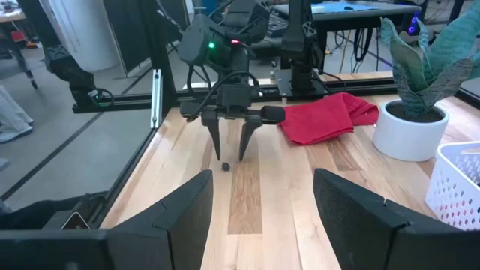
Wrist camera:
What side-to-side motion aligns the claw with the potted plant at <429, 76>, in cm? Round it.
27cm to the right.
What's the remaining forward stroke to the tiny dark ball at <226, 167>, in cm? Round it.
Around 29cm to go.
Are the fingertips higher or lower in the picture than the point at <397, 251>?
In the picture, the fingertips appear higher than the point at <397, 251>.
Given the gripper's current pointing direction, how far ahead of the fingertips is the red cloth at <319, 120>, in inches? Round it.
15in from the fingertips.
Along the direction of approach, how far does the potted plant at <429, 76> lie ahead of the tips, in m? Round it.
0.28m forward.
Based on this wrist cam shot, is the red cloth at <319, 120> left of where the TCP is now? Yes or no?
No.
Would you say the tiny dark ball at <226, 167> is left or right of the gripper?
Left for the tiny dark ball at <226, 167>.
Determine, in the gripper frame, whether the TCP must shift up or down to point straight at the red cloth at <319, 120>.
You'd move down.
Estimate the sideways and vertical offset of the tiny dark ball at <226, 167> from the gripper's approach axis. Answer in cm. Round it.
You'd move 4cm to the left and 15cm down.
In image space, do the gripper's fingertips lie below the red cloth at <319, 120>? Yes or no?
Yes.
